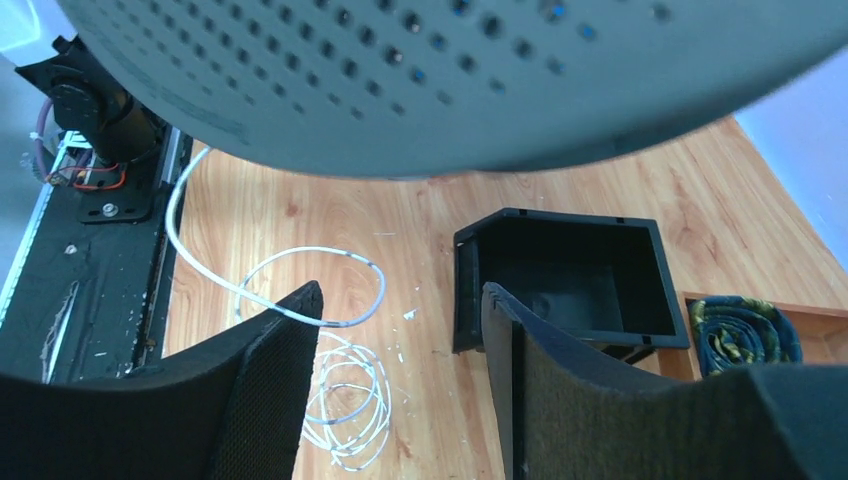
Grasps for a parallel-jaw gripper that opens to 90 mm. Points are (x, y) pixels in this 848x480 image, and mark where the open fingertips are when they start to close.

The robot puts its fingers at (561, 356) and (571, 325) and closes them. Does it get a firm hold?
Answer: Yes

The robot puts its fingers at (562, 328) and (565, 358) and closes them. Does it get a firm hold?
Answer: Yes

